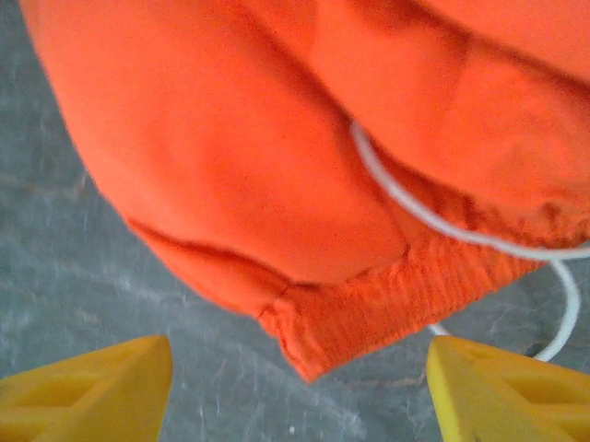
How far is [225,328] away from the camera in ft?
0.667

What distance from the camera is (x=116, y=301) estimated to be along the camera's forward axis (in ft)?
0.685

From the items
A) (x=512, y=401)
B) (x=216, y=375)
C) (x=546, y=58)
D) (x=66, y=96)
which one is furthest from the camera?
(x=216, y=375)

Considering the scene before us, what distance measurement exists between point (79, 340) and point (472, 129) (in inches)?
9.31

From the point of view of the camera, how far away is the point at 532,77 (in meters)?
0.142

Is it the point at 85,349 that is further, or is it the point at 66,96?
the point at 85,349

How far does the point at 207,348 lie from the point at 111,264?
75mm

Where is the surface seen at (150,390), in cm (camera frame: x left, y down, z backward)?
(3.4, 3.9, -8.1)

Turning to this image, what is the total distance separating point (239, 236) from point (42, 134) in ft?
0.491

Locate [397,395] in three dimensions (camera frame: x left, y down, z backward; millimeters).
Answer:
(-54, 97, -195)

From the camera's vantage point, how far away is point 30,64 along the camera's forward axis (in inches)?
8.59

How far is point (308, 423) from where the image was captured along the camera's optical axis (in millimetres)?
198

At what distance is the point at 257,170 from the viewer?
162mm

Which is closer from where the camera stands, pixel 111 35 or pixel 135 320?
pixel 111 35

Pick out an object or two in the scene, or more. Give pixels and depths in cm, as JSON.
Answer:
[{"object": "white drawstring", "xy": [415, 207], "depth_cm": 17.4}]

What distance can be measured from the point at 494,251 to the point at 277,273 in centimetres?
10.8

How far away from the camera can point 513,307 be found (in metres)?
0.192

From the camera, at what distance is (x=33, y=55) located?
0.716 ft
